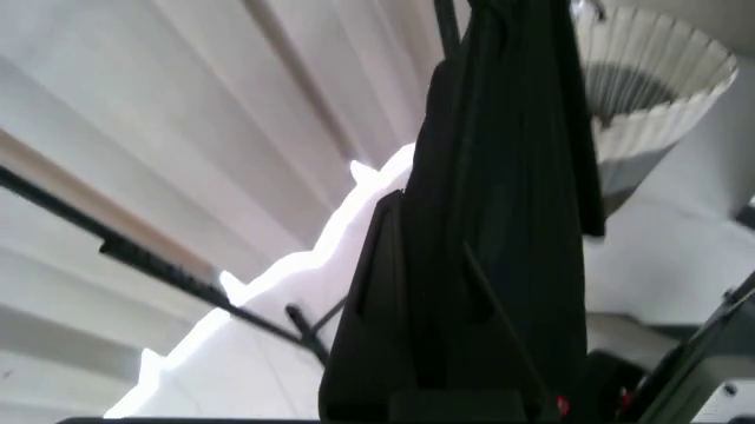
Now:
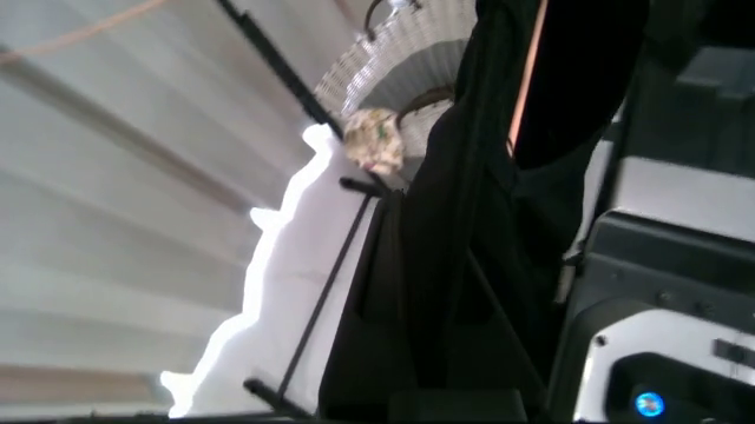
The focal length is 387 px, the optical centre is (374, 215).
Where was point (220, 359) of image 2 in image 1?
[273, 278]
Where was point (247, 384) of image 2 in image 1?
[288, 308]
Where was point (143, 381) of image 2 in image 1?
[207, 266]
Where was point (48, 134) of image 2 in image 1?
[225, 24]
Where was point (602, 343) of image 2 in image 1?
[730, 392]
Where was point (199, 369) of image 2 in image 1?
[253, 278]
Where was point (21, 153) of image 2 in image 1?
[200, 33]
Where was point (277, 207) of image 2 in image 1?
[374, 166]
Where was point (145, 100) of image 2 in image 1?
[308, 23]
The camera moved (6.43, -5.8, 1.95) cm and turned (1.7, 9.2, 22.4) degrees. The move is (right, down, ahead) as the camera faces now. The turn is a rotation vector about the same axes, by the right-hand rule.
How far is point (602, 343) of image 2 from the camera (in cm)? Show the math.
In image 1: (730, 392)
Lens distortion: small
With the camera's turn undone = (730, 392) rotated by (-1.7, -9.2, -22.4) degrees = (668, 261)
Disparity in y = 261 − 343 = -82 px
Pixels from centre = 261 − 215 = 46 px
Depth = (focal length × move down − pixels from centre × move ahead) / disparity = (387 × (-5.8) − 46 × 1.95) / (-82) = (-2244.6 − 89.7) / (-82) = -2334.3 / (-82) = 28.5 cm
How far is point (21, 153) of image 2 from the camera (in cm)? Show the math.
In image 1: (200, 33)
Lens distortion: small
With the camera's turn undone = (200, 33) rotated by (-1.7, -9.2, -22.4) degrees = (61, 128)
Disparity in x = 61 − 21 = 40 px
Pixels from centre = 61 − 374 = -313 px
Depth = (focal length × move right − pixels from centre × move ahead) / disparity = (387 × 6.43 − (-313) × 1.95) / 40 = (2488.41 − (-610.35)) / 40 = 3098.76 / 40 = 77.5 cm
